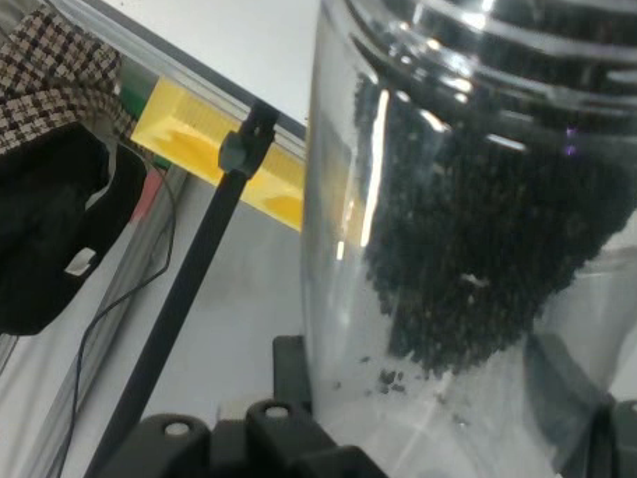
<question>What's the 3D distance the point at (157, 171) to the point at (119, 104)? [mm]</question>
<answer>roughly 1076 mm</answer>
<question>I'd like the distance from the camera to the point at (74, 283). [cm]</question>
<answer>The camera is 141.1 cm from the point at (74, 283).</answer>
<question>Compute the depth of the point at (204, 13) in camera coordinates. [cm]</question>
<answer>Close to 56.1 cm.</answer>
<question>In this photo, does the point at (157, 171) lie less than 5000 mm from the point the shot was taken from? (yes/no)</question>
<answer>yes</answer>
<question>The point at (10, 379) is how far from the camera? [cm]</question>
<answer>287.1 cm from the camera.</answer>
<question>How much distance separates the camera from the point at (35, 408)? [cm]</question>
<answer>Roughly 255.1 cm from the viewpoint.</answer>
